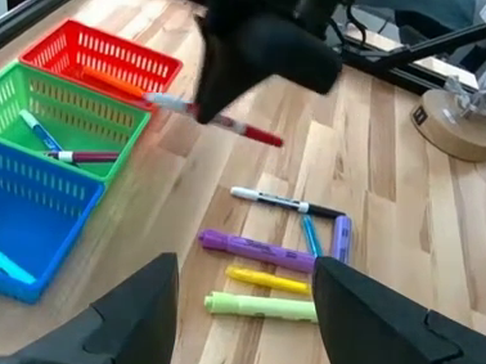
- If a curtain were drawn across the photo starting from the left edge, would the green basket near 94,124 be hidden before the centre is?
1: yes
2: no
- 1
- The blue basket near 23,201 lands on which side, right or left, if the image is flipped side-to-side?
1: right
2: left
- 1
